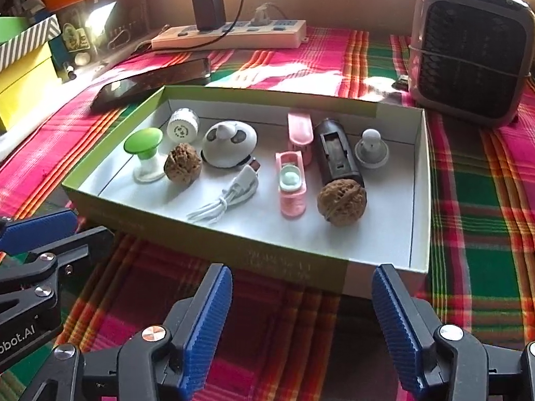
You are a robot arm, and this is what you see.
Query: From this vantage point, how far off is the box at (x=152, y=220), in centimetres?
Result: 16.9
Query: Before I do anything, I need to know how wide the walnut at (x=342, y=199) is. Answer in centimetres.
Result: 2.8
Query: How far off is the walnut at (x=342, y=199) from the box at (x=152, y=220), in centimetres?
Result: 11.1
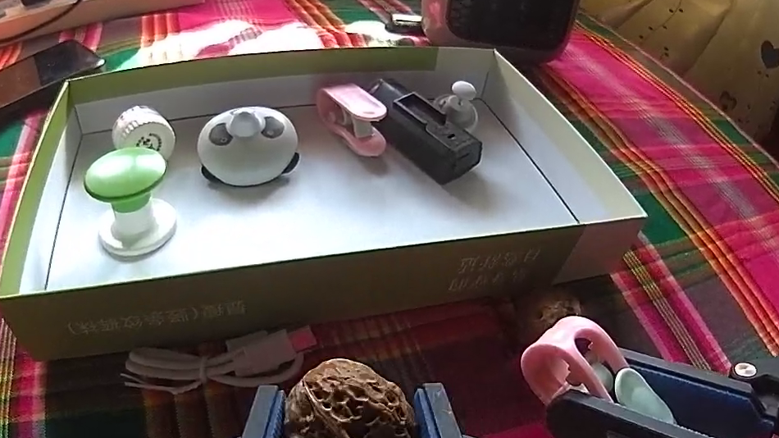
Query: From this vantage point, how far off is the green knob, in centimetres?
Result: 17.3
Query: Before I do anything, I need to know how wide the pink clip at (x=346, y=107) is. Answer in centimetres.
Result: 2.7
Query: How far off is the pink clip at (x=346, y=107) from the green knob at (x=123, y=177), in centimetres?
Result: 10.9
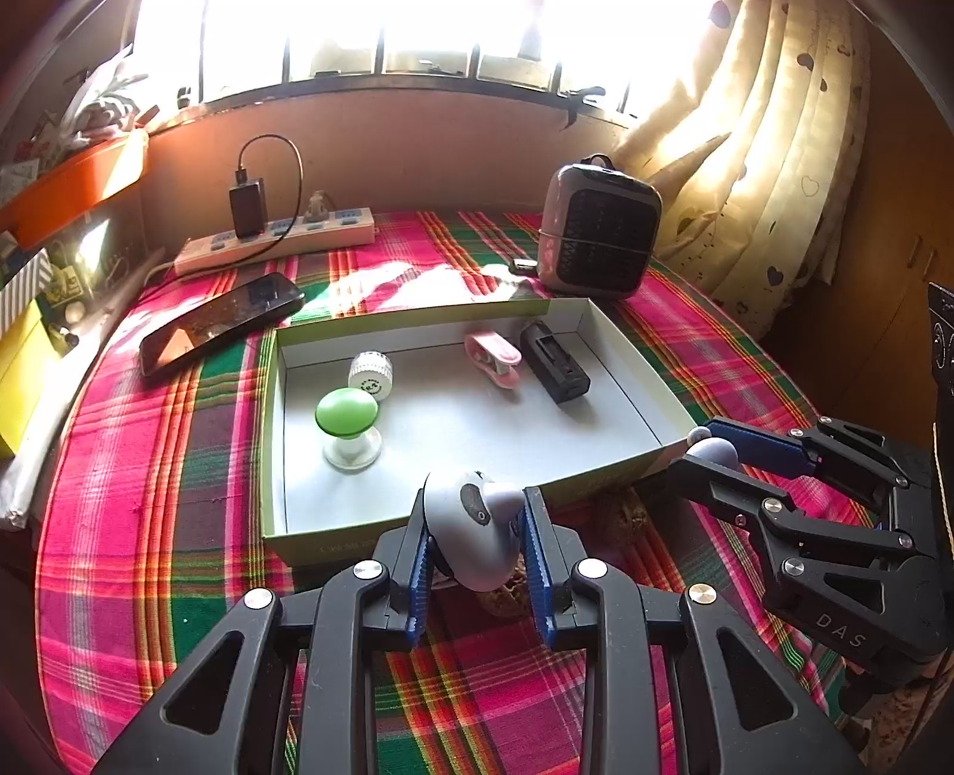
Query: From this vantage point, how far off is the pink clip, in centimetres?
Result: 23.5
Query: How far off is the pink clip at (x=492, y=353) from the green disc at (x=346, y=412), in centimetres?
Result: 10.2
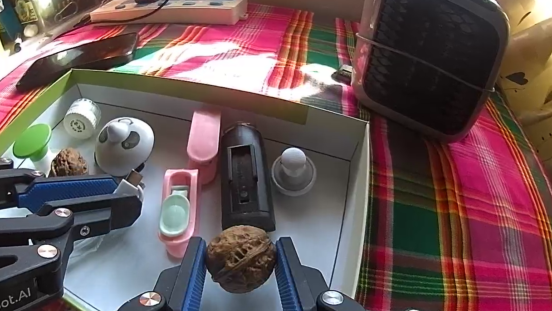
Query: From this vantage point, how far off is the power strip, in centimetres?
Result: 32.2
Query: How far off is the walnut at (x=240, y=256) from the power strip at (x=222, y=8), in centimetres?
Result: 33.2
